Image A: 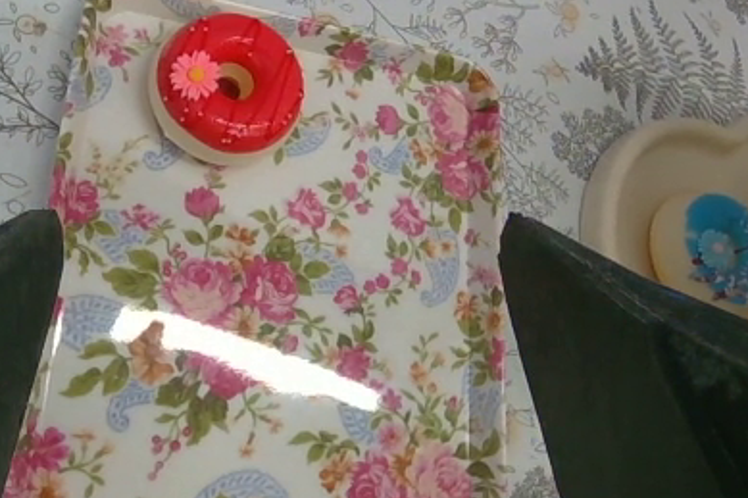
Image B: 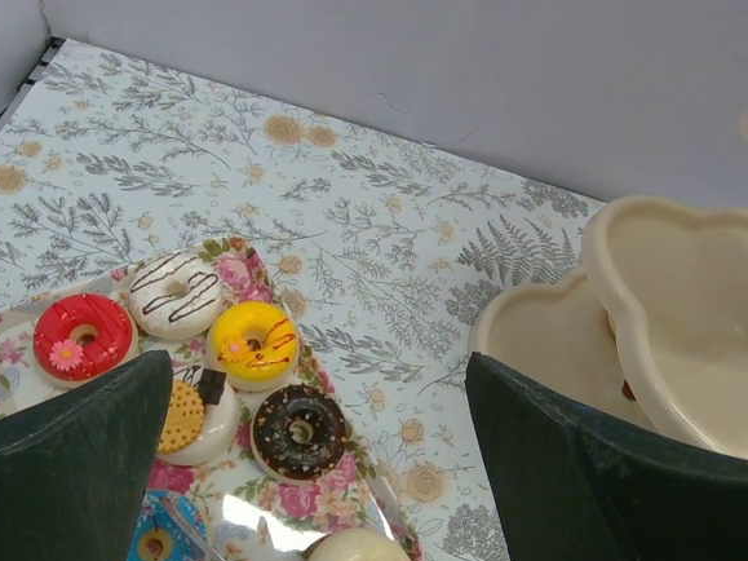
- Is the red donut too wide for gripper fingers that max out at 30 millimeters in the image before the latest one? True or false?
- True.
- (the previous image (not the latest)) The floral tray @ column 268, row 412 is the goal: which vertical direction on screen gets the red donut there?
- Down.
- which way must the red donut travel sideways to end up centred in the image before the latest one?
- Right.
